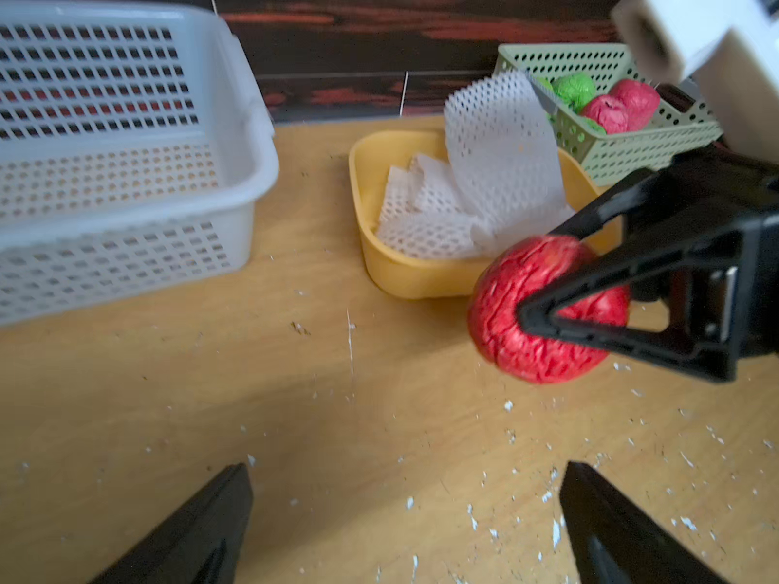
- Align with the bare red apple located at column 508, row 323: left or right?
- Hmm, right.
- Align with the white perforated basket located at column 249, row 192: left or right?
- Hmm, left.
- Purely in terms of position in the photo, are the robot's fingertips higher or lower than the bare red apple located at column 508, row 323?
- In the photo, the robot's fingertips appear lower than the bare red apple located at column 508, row 323.
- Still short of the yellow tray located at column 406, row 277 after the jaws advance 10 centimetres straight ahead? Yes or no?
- yes
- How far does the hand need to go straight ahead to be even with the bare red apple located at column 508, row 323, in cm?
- 7.2 centimetres.
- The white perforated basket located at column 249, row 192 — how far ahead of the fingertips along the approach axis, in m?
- It's 0.140 metres.
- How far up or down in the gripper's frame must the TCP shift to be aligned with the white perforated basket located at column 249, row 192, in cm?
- You'd move 5.1 centimetres up.
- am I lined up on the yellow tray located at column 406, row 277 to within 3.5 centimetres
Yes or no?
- yes
